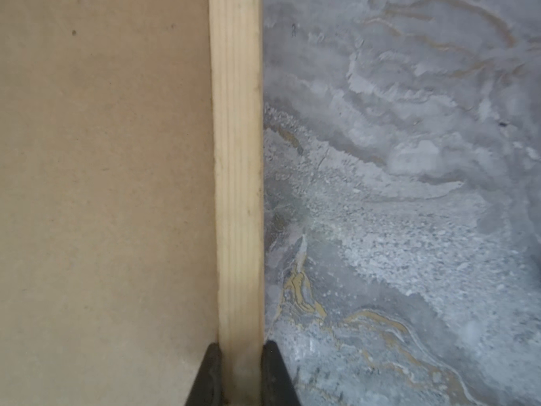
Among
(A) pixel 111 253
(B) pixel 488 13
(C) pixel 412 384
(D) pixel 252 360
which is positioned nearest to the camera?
(D) pixel 252 360

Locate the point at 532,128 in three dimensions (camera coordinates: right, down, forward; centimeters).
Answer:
(12.2, -3.3, 14.1)

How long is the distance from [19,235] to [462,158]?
0.199 m

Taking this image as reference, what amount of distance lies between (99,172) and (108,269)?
0.035 metres

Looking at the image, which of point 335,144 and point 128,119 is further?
point 335,144

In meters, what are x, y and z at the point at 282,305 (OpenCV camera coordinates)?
(0.006, 0.052, 0.144)

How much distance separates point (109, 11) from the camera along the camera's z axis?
91 mm

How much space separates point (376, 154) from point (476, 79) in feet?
0.178

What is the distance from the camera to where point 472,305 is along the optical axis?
5.95 inches

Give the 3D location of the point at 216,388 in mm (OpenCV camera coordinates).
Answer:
(-14, 45, 67)

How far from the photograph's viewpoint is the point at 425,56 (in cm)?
13.3

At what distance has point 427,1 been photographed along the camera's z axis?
13.0cm

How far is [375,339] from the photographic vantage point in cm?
15.0

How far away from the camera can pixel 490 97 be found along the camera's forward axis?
138mm

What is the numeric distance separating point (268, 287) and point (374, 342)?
0.211ft

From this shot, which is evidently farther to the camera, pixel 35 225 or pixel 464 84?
pixel 464 84

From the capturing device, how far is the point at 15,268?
0.311ft

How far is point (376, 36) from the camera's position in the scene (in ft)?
0.428

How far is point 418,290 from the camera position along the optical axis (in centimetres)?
14.8

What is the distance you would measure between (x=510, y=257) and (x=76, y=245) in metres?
0.203

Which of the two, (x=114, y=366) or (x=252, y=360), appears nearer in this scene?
(x=252, y=360)

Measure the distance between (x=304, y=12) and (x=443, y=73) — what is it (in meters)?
0.070

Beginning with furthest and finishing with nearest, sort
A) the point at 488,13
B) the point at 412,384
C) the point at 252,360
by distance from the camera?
the point at 412,384
the point at 488,13
the point at 252,360
